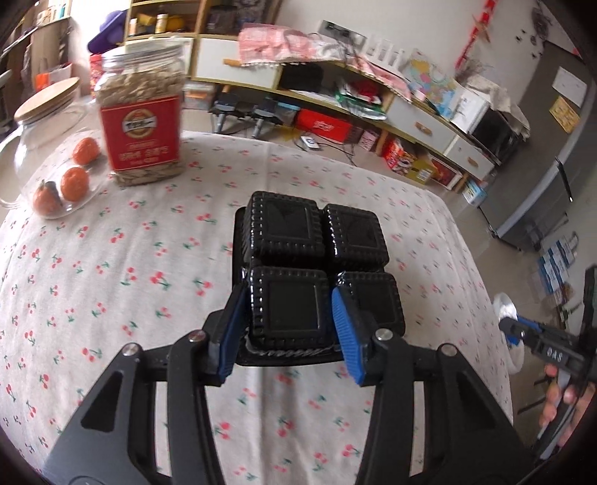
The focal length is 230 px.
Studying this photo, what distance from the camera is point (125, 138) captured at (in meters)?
0.164

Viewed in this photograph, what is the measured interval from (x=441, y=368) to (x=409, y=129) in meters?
1.247

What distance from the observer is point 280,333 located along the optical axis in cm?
10.0

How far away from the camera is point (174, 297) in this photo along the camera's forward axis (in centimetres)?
15.9

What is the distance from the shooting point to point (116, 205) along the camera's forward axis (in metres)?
0.187

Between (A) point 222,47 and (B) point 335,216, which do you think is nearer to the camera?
(B) point 335,216

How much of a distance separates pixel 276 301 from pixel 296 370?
8.5 centimetres

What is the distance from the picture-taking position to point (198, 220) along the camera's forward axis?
0.208 meters

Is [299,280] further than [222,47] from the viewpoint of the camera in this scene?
No

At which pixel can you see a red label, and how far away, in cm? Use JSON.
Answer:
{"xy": [141, 115], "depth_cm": 15.5}

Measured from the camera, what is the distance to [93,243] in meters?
0.156

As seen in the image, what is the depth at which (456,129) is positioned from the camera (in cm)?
95.9

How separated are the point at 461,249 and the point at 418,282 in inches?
7.38

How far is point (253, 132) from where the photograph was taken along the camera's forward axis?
908mm

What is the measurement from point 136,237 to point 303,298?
0.162m

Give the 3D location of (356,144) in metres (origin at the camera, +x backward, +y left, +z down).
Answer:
(-1.175, -0.378, -0.500)

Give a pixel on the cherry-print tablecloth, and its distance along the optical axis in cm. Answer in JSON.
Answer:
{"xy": [112, 262], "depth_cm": 15.5}

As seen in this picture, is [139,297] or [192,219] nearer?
[139,297]

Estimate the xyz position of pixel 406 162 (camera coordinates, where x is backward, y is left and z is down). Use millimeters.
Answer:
(-1069, -631, -386)

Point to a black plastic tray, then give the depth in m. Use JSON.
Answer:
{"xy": [350, 238], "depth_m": 0.147}
